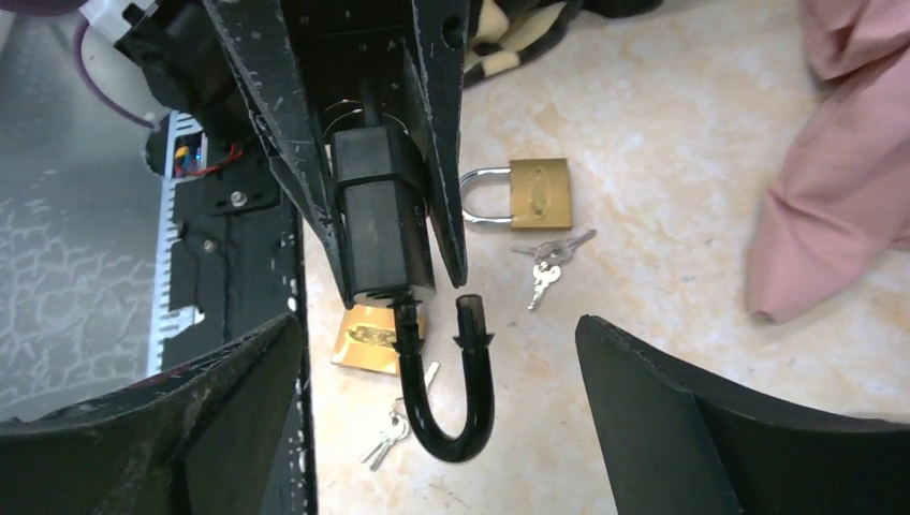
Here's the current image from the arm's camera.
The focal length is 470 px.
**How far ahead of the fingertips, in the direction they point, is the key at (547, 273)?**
15.6 centimetres.

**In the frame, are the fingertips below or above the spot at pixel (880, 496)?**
Above.

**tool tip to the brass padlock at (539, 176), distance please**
27.6 centimetres.

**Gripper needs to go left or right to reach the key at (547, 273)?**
Right.

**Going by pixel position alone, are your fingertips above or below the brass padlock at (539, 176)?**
Below.

